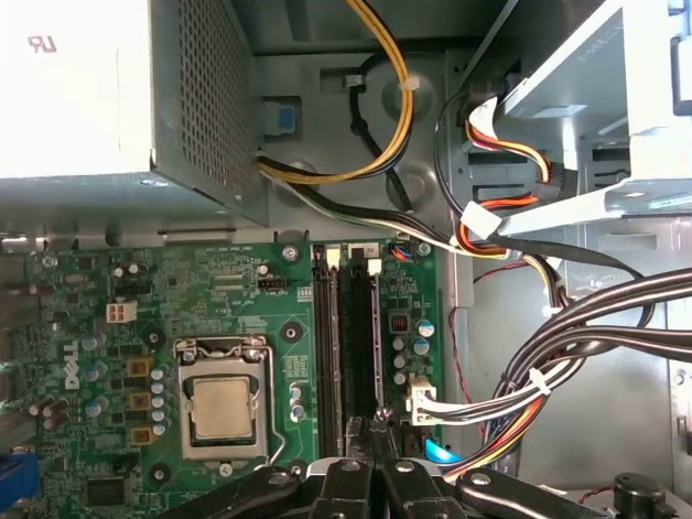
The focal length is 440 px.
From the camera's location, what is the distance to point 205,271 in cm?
23.9

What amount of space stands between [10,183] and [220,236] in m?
0.14

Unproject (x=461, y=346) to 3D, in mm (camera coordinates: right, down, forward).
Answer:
(66, 50, 251)

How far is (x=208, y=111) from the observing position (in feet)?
0.47

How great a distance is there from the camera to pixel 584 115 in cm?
18.9

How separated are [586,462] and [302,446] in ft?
0.57

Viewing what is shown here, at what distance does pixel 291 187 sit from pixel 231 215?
0.165ft

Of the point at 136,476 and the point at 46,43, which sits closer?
the point at 46,43

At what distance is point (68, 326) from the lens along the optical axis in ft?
0.78

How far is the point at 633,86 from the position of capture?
94 mm

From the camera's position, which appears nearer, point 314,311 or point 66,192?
point 66,192

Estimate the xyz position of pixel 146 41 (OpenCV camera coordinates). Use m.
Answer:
(-0.045, -0.049, 0.097)

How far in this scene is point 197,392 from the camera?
0.759ft

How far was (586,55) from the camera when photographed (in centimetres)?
13.3

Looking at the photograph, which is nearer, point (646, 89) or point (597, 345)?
point (646, 89)

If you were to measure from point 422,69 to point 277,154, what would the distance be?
9.7 cm

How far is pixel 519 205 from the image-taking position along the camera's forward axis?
0.18m
